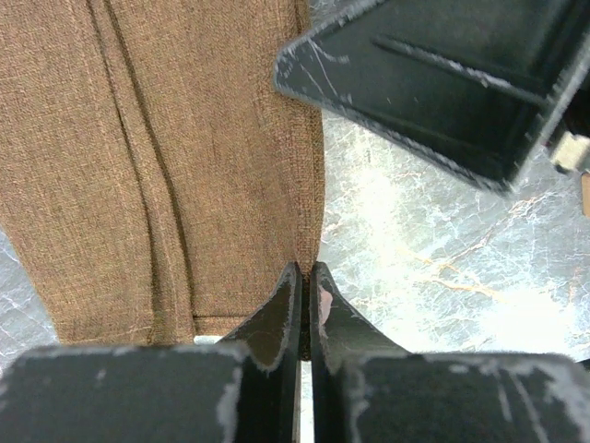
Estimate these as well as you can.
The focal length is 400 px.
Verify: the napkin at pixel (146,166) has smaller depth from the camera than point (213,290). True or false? true
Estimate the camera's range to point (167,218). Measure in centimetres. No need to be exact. 19 centimetres
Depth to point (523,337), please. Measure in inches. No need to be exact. 10 inches
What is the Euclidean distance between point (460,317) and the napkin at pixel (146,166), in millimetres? 192 millimetres
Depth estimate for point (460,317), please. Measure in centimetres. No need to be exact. 23 centimetres
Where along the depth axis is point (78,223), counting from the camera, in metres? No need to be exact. 0.18 metres
